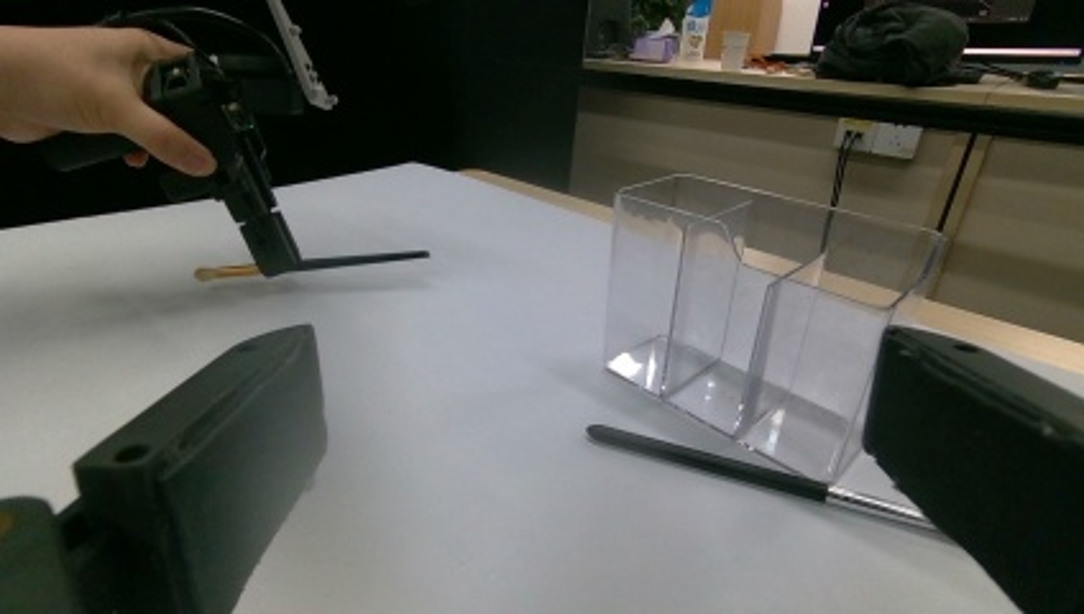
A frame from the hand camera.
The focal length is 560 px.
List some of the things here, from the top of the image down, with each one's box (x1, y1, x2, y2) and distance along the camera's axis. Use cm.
1. black backpack: [816, 0, 969, 87], 115.8 cm
2. white power socket: [833, 118, 923, 159], 128.6 cm
3. clear plastic organizer: [603, 174, 943, 481], 22.7 cm

